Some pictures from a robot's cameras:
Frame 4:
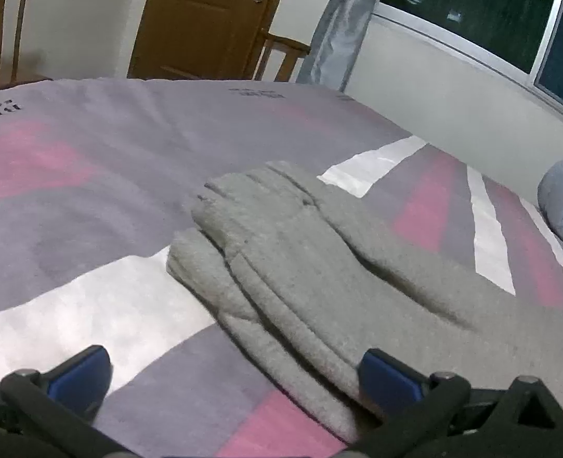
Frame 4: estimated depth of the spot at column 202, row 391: 14 centimeters
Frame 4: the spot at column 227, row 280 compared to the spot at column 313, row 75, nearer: the spot at column 227, row 280
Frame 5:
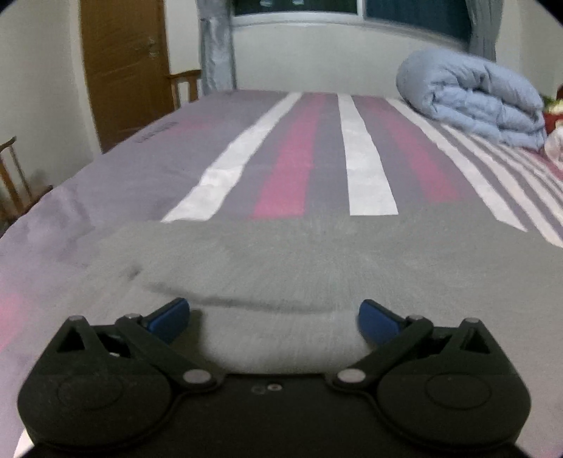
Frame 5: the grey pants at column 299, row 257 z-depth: 20 centimeters
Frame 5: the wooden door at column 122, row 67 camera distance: 131 centimeters
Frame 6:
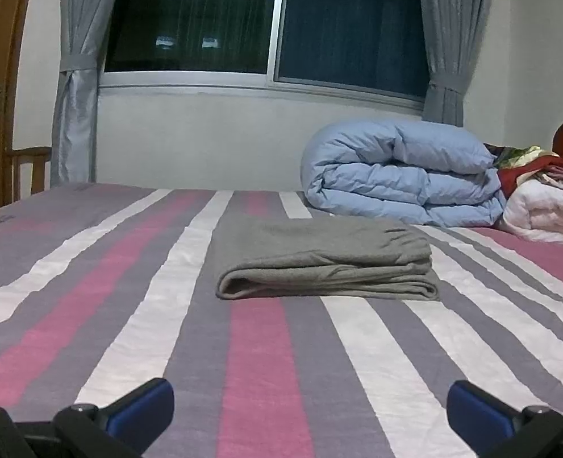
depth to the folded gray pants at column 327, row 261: 49 centimeters
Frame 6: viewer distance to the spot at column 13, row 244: 63 centimeters
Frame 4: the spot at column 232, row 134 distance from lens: 44 centimeters
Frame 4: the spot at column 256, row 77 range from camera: 180 centimeters
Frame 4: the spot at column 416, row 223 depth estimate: 41 centimeters
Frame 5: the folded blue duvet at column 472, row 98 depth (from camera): 55 centimeters
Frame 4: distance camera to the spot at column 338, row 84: 161 centimeters
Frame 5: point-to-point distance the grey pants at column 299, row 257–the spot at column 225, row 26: 159 centimeters
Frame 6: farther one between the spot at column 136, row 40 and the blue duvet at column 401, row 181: the spot at column 136, row 40
